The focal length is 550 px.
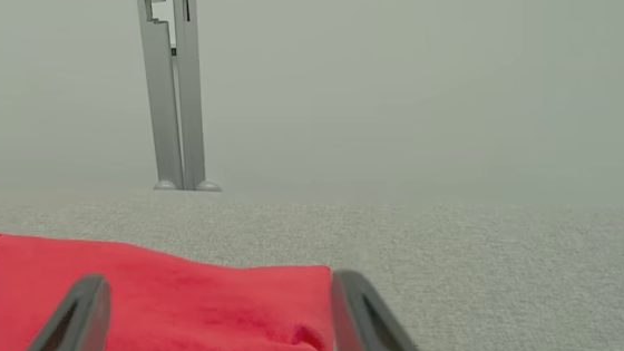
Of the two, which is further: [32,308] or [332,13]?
[332,13]

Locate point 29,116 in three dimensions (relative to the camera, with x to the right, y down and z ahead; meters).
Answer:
(-0.424, -0.093, 0.787)

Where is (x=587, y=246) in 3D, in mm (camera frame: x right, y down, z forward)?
(185, 51, 413)

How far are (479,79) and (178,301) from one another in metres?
0.603

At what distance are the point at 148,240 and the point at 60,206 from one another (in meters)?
0.109

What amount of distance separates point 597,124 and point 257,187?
1.453ft

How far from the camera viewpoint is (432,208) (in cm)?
46.3

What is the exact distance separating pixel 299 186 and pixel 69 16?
0.401m

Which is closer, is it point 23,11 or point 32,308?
point 32,308

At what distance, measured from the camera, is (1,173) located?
0.823 meters

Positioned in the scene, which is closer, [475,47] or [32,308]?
[32,308]

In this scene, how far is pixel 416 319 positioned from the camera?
0.316 m

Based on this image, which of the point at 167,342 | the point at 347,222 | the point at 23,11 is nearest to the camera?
the point at 167,342

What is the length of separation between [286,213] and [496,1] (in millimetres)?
436

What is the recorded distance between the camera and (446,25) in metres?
0.738

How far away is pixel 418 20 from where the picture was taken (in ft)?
2.420

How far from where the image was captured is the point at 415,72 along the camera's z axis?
0.761 metres

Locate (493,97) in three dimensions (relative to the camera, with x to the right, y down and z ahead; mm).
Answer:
(224, -95, 773)

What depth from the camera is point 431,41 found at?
0.747 m

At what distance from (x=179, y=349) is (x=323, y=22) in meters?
0.580

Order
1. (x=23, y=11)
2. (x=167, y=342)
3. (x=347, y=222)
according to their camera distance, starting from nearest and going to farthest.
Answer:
(x=167, y=342), (x=347, y=222), (x=23, y=11)

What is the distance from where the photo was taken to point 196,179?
2.712 ft

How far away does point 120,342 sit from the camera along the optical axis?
0.745 feet
